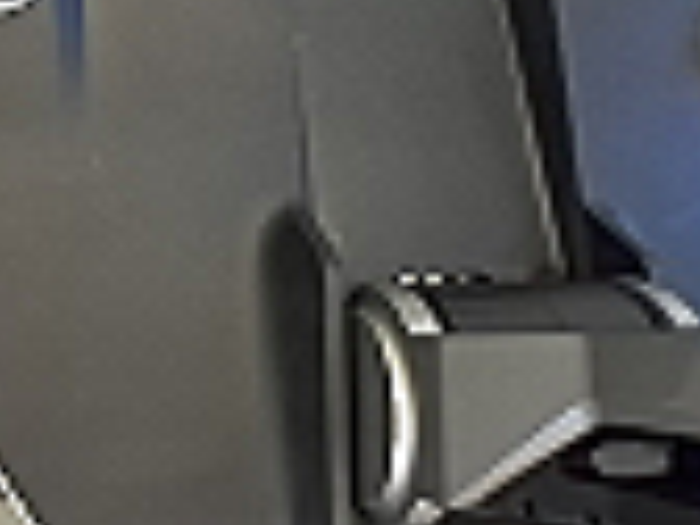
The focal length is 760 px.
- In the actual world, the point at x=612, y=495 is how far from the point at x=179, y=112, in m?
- Estimated: 0.290 m.
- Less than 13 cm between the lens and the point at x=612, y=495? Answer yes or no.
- no
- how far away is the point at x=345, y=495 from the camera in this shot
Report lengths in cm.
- Approximately 38.4 cm.
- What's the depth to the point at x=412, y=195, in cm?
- Estimated at 50.3 cm.
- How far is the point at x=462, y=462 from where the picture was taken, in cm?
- Approximately 33.1 cm.
